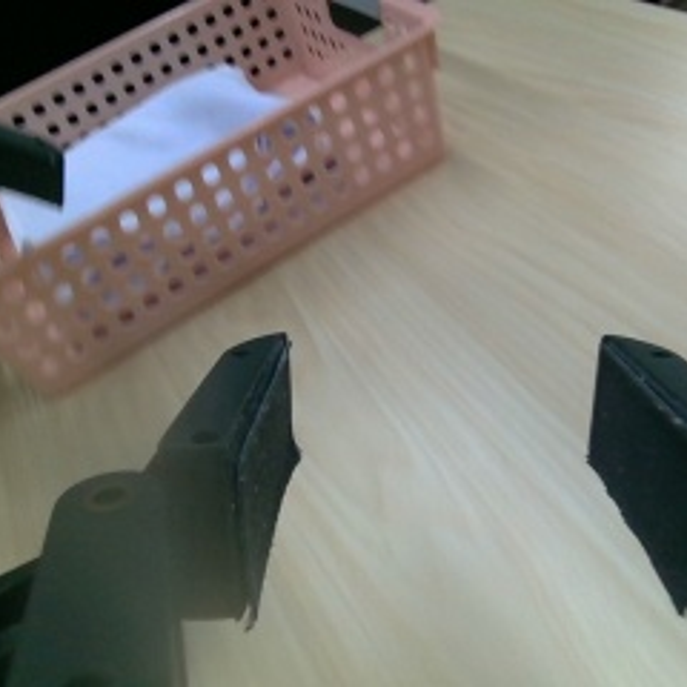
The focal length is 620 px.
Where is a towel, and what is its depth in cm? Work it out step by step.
Location: (153, 130)
Edge pixels: (6, 219), (248, 83)
Apparent size = √((248 − 6)² + (219 − 83)²) = 278 px
Physical size ≈ 18.2 cm
Distance from the camera = focal length × physical size ÷ apparent size = 620 × 18.2 ÷ 278 = 40.6 cm
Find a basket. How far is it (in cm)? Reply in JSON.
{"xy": [256, 201], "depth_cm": 33.3}
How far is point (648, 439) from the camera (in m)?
0.084
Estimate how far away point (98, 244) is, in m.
0.295
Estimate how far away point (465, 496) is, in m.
0.238
